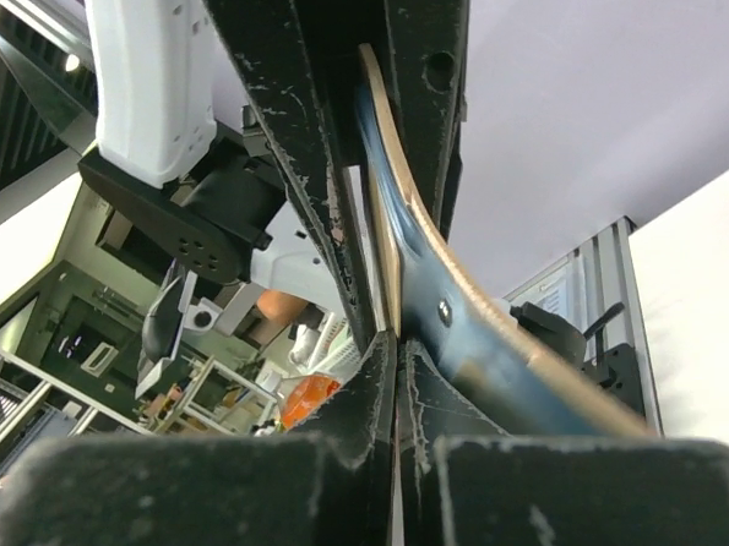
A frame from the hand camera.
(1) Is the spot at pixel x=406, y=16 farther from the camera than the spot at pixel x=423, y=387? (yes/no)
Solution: yes
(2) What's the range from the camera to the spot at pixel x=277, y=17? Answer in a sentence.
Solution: The spot at pixel x=277, y=17 has a depth from the camera of 0.122 m.
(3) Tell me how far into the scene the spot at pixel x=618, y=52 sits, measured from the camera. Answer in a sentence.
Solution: From the viewpoint of this photo, the spot at pixel x=618, y=52 is 0.526 m away.
